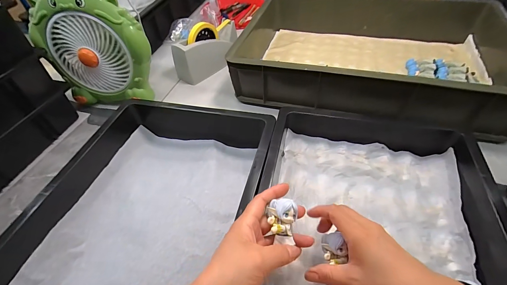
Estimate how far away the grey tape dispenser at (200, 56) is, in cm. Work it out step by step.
Opposite edges: (171, 44), (232, 44)
True span ≈ 16.8 cm
Span in the image = 232 - 171 = 61 px
Focal length ≈ 260 px
Distance from the camera = focal length · true span / span in the image = 260 · 16.8 / 61 = 71.6 cm
